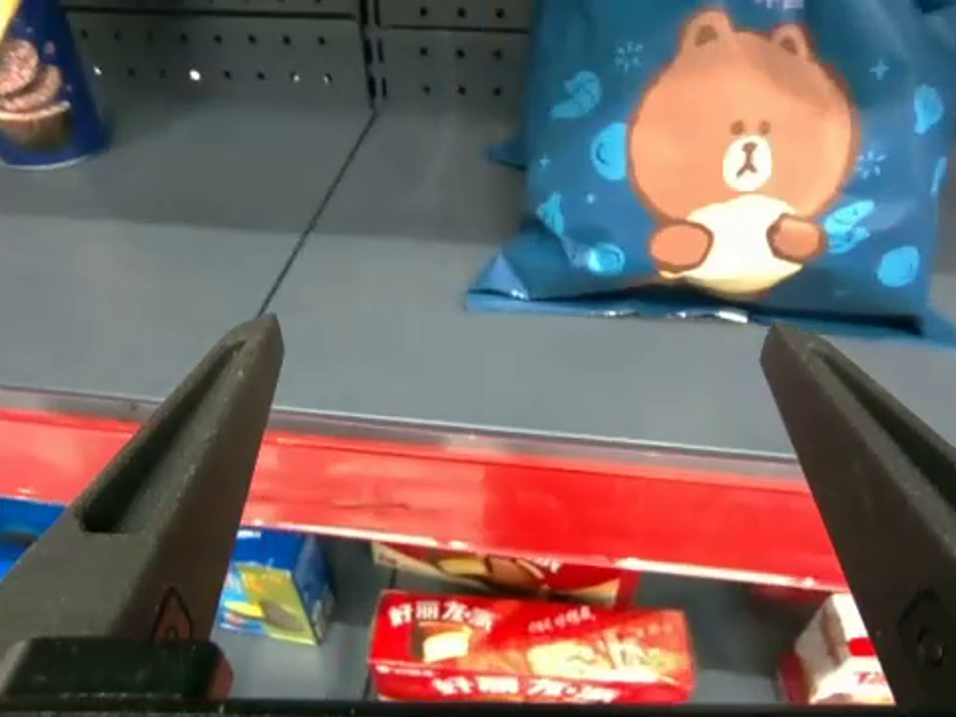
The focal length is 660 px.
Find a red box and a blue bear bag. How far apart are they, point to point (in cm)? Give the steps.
Red box: pixel (465, 648), depth ≈ 50.1 cm
Blue bear bag: pixel (729, 148), depth ≈ 26.3 cm
Gap in the image plane ≈ 32.6 cm
Depth gap = 50.1 − 26.3 = 23.8 cm
Total distance = √(gap in the image plane² + depth gap²) = √(32.6² + 23.8²) = 40.4 cm
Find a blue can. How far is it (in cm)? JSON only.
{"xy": [2, 46], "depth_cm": 35.7}
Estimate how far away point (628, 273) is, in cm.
28.1
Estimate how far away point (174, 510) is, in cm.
8.1
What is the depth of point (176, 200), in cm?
37.7
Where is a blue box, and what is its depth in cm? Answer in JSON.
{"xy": [277, 594], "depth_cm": 54.2}
